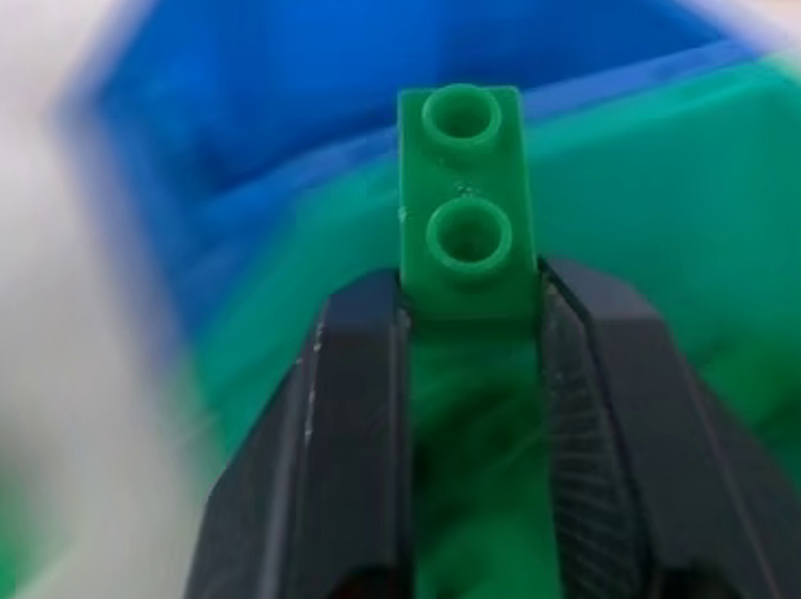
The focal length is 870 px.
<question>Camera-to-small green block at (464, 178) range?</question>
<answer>~10 centimetres</answer>
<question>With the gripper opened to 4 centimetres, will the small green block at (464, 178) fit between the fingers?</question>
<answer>yes</answer>
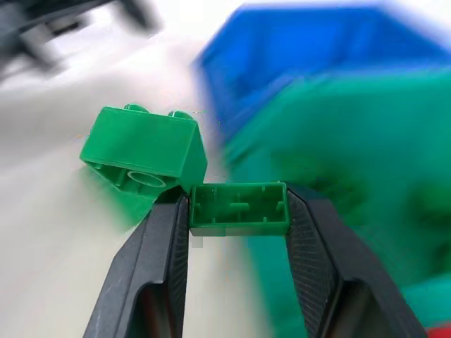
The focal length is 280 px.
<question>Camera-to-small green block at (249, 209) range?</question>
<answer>~9 centimetres</answer>
